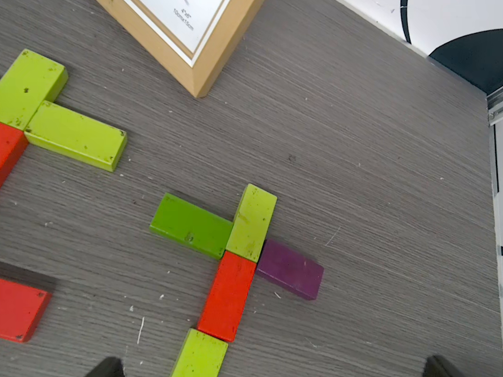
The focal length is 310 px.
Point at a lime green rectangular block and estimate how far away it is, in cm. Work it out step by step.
Location: (33, 82)
Endpoints: (3, 122), (50, 59)
Size in the image = sqrt((50 - 3)^2 + (122 - 59)^2) = 79 px
Real size ≈ 5.7 cm
Depth = focal length * real size / size in the image = 310 * 5.7 / 79 = 22.4 cm
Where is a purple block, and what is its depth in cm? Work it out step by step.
Location: (297, 274)
Endpoints: (260, 255), (320, 284)
Size in the image = sqrt((320 - 260)^2 + (284 - 255)^2) = 67 px
Real size ≈ 5.8 cm
Depth = focal length * real size / size in the image = 310 * 5.8 / 67 = 26.8 cm
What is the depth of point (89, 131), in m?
0.236
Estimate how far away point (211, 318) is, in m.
0.228
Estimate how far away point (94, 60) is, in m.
0.273
